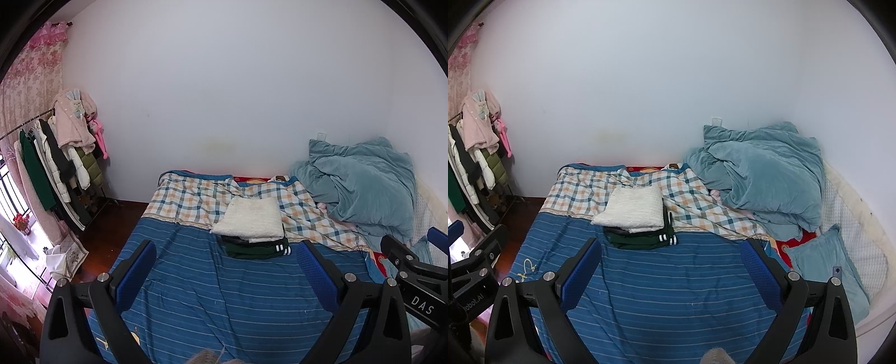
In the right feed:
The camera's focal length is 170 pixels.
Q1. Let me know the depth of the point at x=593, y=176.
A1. 59.0 inches

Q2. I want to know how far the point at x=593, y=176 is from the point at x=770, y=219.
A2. 60.6 inches

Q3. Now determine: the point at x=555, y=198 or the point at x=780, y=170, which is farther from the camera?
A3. The point at x=555, y=198

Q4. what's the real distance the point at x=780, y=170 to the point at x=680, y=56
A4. 44.5 inches

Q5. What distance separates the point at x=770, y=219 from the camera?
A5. 44.9 inches

